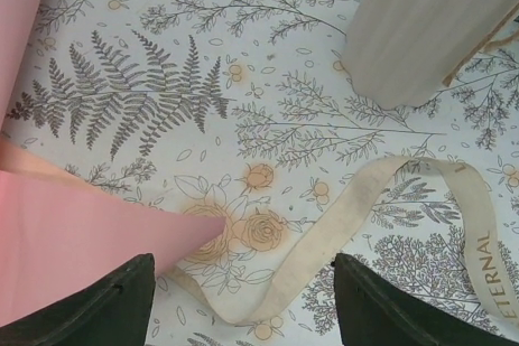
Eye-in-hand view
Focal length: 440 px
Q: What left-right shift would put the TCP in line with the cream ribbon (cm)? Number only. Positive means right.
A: 5.0
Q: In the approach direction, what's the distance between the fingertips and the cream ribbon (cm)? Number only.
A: 9.4
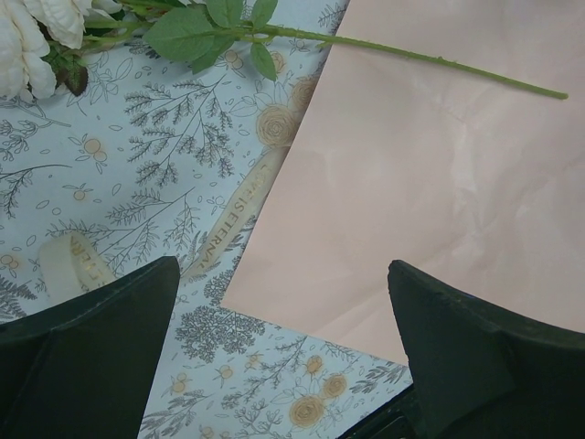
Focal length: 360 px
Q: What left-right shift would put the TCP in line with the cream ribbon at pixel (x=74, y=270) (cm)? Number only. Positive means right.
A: -16.9
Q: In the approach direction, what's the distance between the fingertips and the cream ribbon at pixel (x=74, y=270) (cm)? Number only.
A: 7.1
